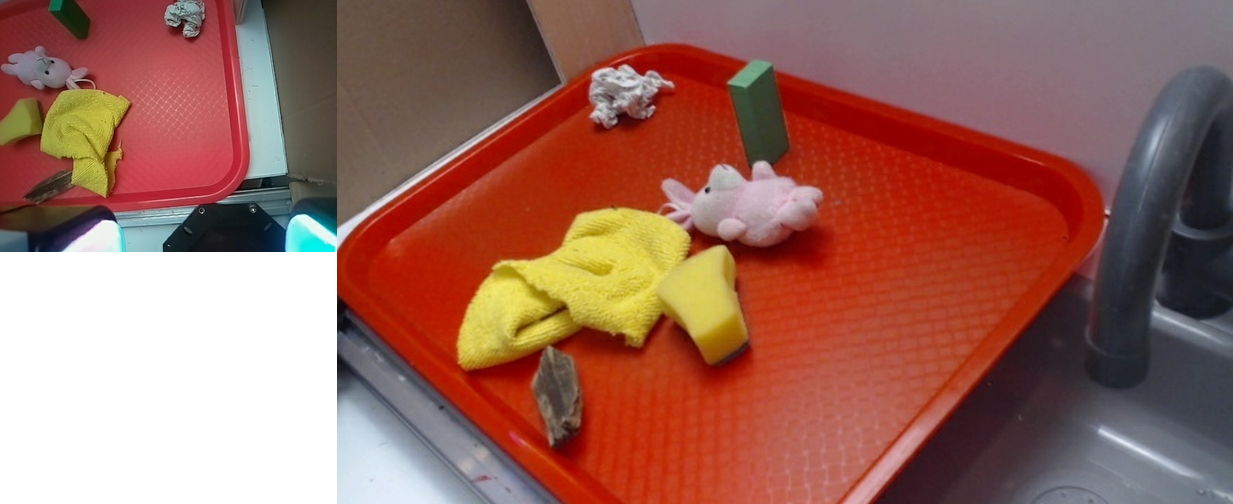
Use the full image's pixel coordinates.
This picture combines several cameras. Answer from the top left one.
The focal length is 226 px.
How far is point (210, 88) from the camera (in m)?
0.30
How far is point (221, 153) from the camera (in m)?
0.30
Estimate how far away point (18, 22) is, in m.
0.32
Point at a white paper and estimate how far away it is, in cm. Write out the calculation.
Pixel: (184, 15)
Edges: (168, 6), (202, 22)
Size in pixels = sqrt((202 - 168)^2 + (22 - 6)^2) = 38 px
True size ≈ 4.9 cm
Depth = focal length * true size / size in pixels = 226 * 4.9 / 38 = 29.1 cm
